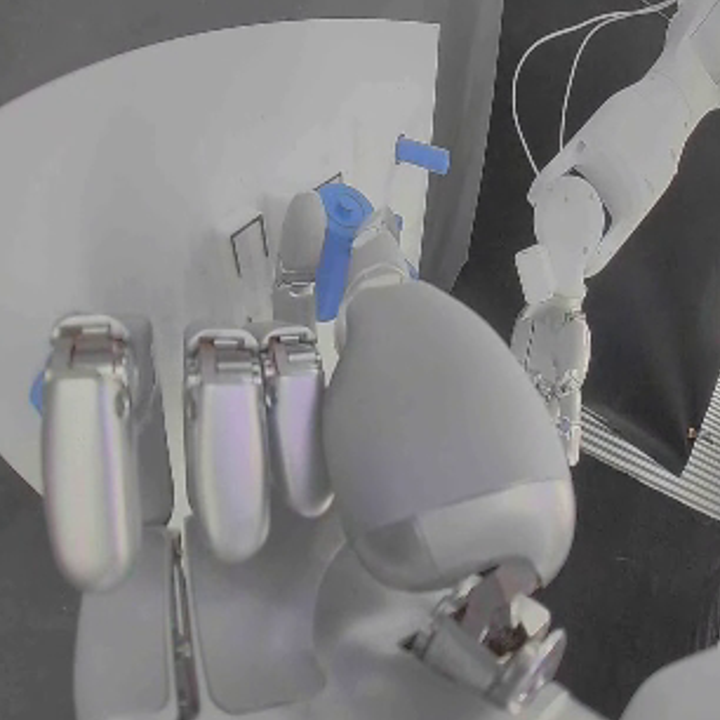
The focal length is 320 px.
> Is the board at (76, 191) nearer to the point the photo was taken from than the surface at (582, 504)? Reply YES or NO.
YES
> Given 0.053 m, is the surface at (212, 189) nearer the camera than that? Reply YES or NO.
NO
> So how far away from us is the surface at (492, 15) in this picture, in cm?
roughly 37.5 cm
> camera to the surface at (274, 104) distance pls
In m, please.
roughly 0.122 m
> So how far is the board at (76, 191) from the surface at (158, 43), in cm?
roughly 5.0 cm
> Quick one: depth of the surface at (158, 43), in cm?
roughly 7.1 cm
